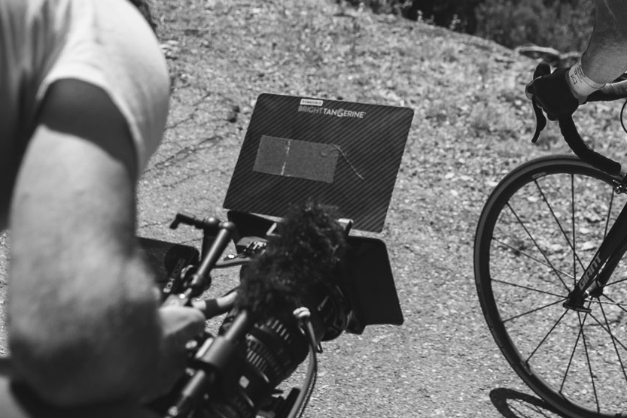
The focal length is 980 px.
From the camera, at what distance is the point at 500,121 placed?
565 centimetres

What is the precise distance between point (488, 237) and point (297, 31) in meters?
3.91

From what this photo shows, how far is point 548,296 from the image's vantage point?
390 centimetres

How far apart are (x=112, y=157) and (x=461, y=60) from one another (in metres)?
5.62

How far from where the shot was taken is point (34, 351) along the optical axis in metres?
1.26

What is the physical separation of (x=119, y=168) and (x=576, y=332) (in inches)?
107

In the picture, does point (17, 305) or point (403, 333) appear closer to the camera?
point (17, 305)

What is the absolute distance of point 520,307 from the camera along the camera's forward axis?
12.6 feet

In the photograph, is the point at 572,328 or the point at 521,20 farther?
the point at 521,20

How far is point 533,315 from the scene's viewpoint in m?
3.76

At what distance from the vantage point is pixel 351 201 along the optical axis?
2.19 metres

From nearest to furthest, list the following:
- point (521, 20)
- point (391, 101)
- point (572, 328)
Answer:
point (572, 328) → point (391, 101) → point (521, 20)

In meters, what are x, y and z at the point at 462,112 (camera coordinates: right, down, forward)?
(0.89, -0.58, 5.79)

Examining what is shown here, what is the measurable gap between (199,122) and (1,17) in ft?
14.5

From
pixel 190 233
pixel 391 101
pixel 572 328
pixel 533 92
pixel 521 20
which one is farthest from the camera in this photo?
pixel 521 20

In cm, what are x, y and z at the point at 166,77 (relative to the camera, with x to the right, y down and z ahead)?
(-22, -20, 147)

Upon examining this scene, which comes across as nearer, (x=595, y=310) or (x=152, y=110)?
(x=152, y=110)

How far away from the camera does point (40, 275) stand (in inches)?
49.5

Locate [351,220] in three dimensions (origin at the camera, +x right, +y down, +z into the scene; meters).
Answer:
(0.08, 0.02, 2.12)

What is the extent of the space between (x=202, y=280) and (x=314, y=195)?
369 mm

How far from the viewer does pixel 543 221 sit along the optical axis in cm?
442

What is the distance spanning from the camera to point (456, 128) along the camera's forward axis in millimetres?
5642

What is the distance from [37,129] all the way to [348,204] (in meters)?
0.99
